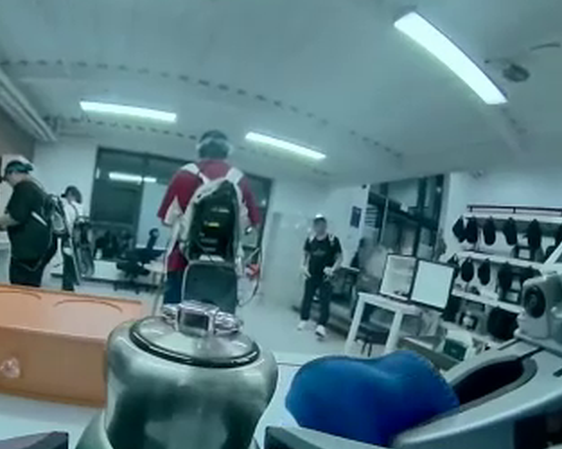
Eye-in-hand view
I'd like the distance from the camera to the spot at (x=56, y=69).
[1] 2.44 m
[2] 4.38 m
1

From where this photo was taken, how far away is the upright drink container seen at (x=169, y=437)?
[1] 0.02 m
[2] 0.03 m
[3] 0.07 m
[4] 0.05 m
4

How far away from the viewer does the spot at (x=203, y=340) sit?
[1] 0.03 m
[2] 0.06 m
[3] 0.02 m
2

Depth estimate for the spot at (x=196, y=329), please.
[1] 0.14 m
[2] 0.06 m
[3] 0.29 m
2

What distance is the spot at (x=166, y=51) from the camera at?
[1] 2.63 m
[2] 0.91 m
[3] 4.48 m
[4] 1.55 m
1

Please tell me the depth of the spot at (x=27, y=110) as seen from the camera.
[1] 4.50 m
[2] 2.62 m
2

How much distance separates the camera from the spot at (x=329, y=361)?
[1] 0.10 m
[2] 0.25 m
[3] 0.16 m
3

